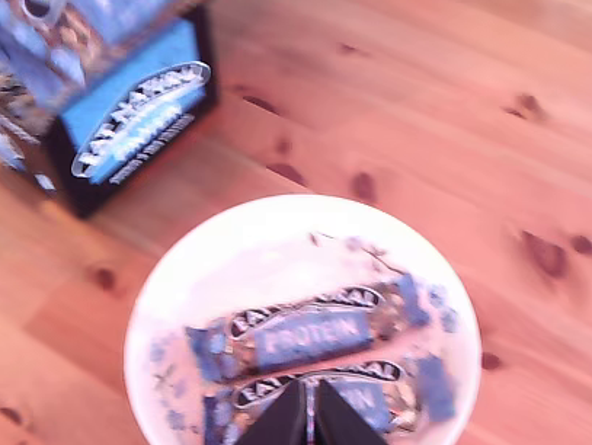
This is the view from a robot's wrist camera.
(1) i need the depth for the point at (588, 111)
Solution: 502 mm
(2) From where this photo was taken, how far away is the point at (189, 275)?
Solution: 394 mm
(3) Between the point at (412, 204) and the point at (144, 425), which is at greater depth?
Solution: the point at (412, 204)
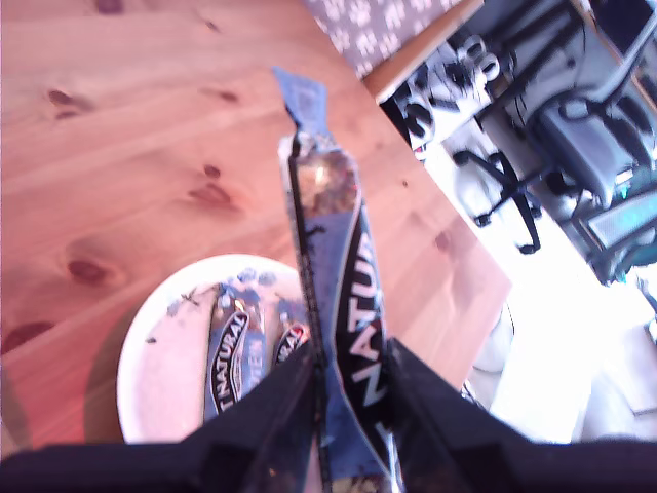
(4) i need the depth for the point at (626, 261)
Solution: 2304 mm
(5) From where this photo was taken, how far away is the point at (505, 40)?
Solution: 2385 mm
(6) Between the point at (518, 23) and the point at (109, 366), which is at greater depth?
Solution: the point at (518, 23)
